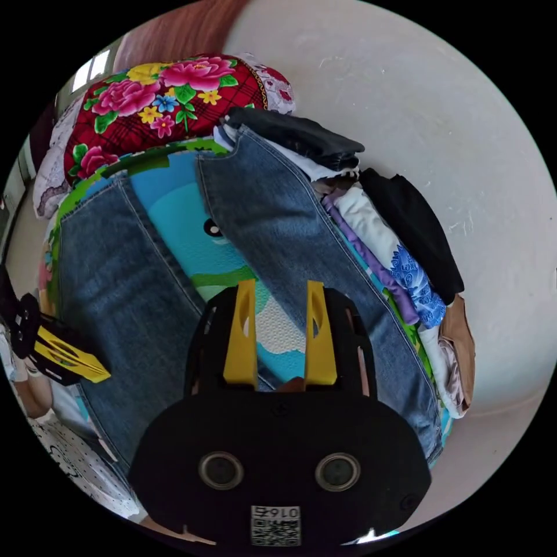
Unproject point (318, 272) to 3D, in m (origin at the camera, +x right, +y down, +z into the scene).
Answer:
(0.066, -0.017, 0.281)

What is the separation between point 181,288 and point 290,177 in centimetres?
29.3

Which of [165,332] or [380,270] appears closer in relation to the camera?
[165,332]

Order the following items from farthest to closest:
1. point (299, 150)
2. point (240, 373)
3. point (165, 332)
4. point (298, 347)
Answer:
point (299, 150) > point (298, 347) > point (165, 332) > point (240, 373)

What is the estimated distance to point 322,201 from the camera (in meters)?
0.359

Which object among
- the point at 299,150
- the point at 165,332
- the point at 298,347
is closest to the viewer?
the point at 165,332

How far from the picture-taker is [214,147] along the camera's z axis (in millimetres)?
354

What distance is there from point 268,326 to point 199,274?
0.407ft

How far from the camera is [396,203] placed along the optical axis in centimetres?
27.4

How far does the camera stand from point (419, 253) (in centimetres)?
26.1

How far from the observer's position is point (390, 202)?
0.275 meters

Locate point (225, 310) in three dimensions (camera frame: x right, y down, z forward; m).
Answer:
(-0.030, 0.016, 0.087)

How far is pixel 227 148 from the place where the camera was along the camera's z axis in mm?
357

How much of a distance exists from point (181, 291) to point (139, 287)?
65 mm

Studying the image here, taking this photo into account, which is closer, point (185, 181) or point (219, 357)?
point (219, 357)

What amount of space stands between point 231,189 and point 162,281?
0.740ft

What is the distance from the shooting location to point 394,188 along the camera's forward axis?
29.4 cm

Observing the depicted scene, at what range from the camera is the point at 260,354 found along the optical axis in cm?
20.6

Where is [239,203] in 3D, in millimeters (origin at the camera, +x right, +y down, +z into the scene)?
(-80, -151, 286)

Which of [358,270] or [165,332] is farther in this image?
[358,270]

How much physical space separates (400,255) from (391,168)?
42.1 cm

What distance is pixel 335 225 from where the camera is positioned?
36.3cm

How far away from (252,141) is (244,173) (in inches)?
3.47
